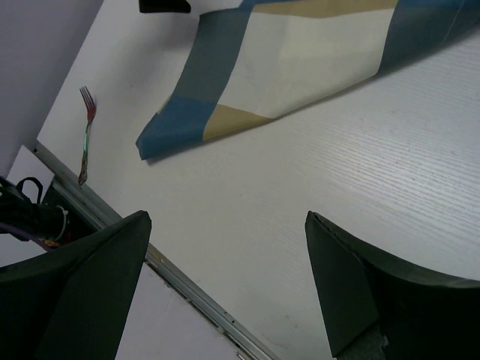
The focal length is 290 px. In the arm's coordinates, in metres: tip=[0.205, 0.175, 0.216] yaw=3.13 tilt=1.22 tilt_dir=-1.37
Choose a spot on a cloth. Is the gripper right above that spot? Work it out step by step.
Cloth: pixel (267, 58)
Spot straight below the gripper: (325, 244)
Gap right in the picture ≈ -0.060 m
Gap up in the picture ≈ 0.256 m
Picture right, in the arm's axes = (cos(yaw), sin(yaw)) = (cos(3.13), sin(3.13)) = (-1.000, 0.012)
Picture up, in the arm's axes = (-sin(yaw), cos(yaw)) = (-0.012, -1.000)
Move = gap right × picture right + gap up × picture up = -0.060 × (-1.000, 0.012) + 0.256 × (-0.012, -1.000) = (0.057, -0.257) m
Goal = tip + move = (0.205, 0.175) + (0.057, -0.257) = (0.262, -0.082) m
Distance to move = √(0.057² + (-0.257)²) = 0.263 m
Lined up (within 0.02 m)? 0.263 ≥ 0.02, so no
